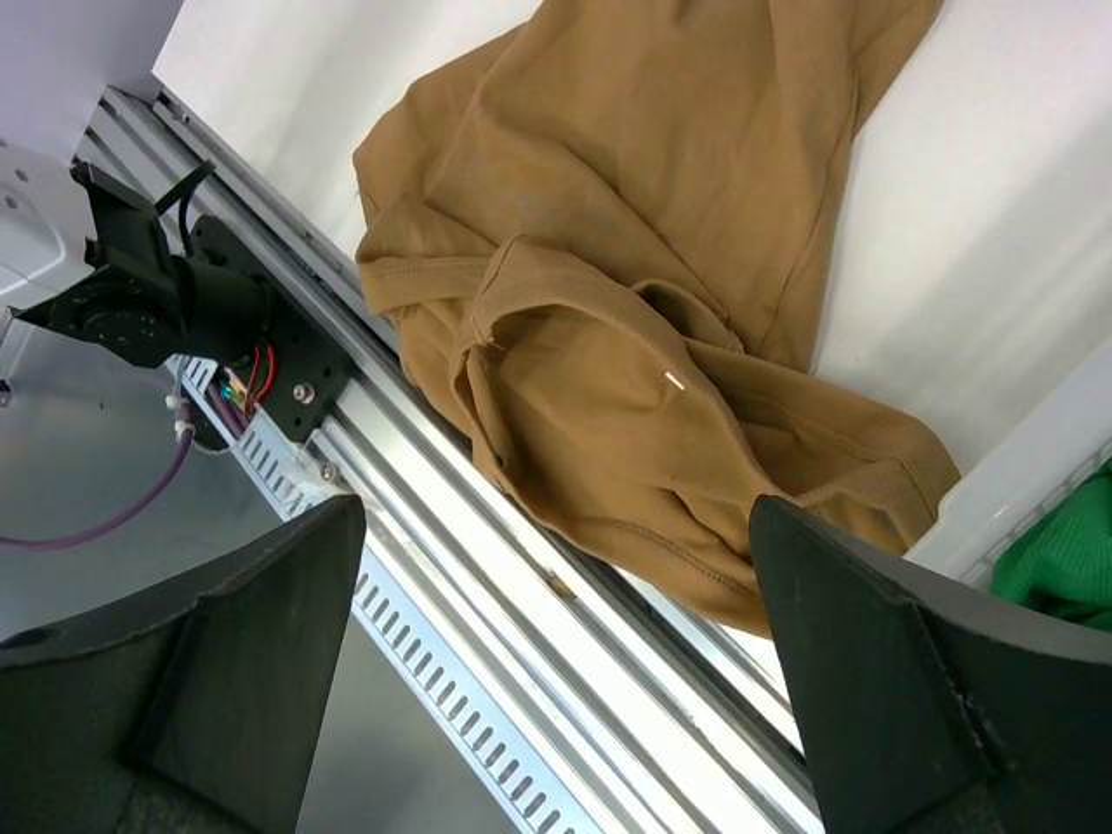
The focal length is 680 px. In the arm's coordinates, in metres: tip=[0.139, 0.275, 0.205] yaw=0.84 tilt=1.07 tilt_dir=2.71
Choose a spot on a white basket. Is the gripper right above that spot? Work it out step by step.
White basket: pixel (1064, 442)
Going straight down, the gripper lands at: (758, 510)
Offset right in the picture ≈ 0.105 m
Offset up in the picture ≈ 0.018 m
Picture right, in the arm's axes = (cos(yaw), sin(yaw)) = (cos(0.84), sin(0.84)) = (0.667, 0.745)
Picture up, in the arm's axes = (-sin(yaw), cos(yaw)) = (-0.745, 0.667)
Move = offset right × picture right + offset up × picture up = 0.105 × (0.667, 0.745) + 0.018 × (-0.745, 0.667) = (0.057, 0.090) m
Goal = tip + move = (0.139, 0.275) + (0.057, 0.090) = (0.196, 0.365) m
Distance to move = √(0.057² + 0.090²) = 0.107 m
Lined up (within 0.02 m)? 0.107 ≥ 0.02, so no
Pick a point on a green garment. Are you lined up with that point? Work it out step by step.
Green garment: pixel (1055, 572)
Going straight down, the gripper lands at: (758, 510)
Offset right in the picture ≈ 0.102 m
Offset up in the picture ≈ -0.018 m
Picture right, in the arm's axes = (cos(yaw), sin(yaw)) = (cos(0.84), sin(0.84)) = (0.667, 0.745)
Picture up, in the arm's axes = (-sin(yaw), cos(yaw)) = (-0.745, 0.667)
Move = offset right × picture right + offset up × picture up = 0.102 × (0.667, 0.745) + (-0.018) × (-0.745, 0.667) = (0.081, 0.064) m
Goal = tip + move = (0.139, 0.275) + (0.081, 0.064) = (0.220, 0.339) m
Distance to move = √(0.081² + 0.064²) = 0.103 m
Lined up (within 0.02 m)? 0.103 ≥ 0.02, so no
